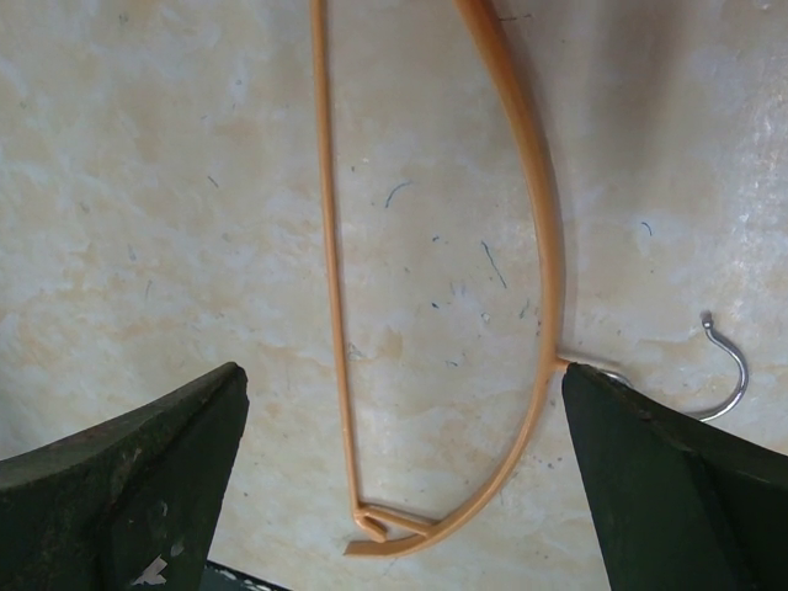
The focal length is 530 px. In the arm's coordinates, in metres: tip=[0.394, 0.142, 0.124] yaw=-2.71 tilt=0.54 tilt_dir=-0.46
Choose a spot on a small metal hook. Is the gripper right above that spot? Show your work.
Small metal hook: pixel (724, 405)
Spot straight below the gripper: (497, 248)
Error right in the image ~ 0.108 m
Error up in the image ~ -0.061 m
Image right, in the arm's axes = (cos(yaw), sin(yaw)) = (cos(-2.71), sin(-2.71)) = (-0.908, -0.418)
Image up, in the arm's axes = (-sin(yaw), cos(yaw)) = (0.418, -0.908)
Move = error right * image right + error up * image up = 0.108 * (-0.908, -0.418) + (-0.061) * (0.418, -0.908) = (-0.124, 0.010) m
Goal = tip + move = (0.394, 0.142) + (-0.124, 0.010) = (0.270, 0.152) m
Distance to move = sqrt((-0.124)**2 + 0.010**2) = 0.124 m
Lined up (within 0.02 m)? 0.124 >= 0.02, so no
